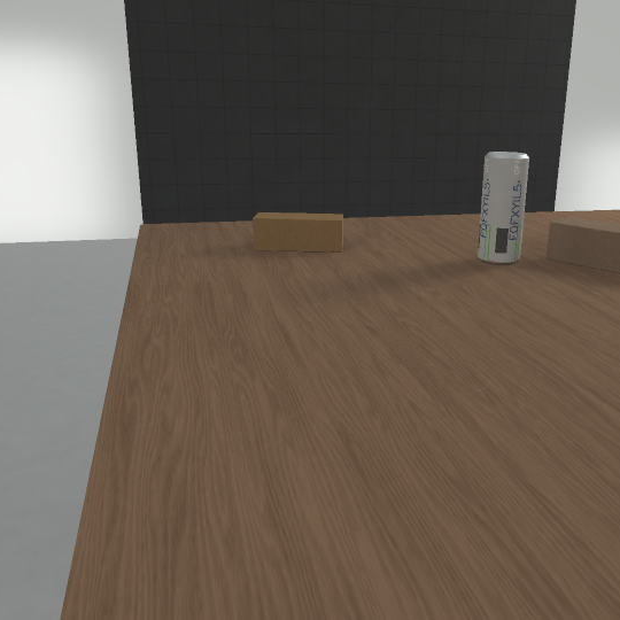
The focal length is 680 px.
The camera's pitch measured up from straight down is 72 deg.
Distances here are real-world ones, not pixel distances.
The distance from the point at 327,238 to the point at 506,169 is 24 centimeters.
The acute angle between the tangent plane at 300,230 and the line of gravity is 0 deg.
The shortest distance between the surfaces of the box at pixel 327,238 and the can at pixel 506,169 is 18 centimeters.
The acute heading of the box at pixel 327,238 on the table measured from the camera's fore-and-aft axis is 85 deg.
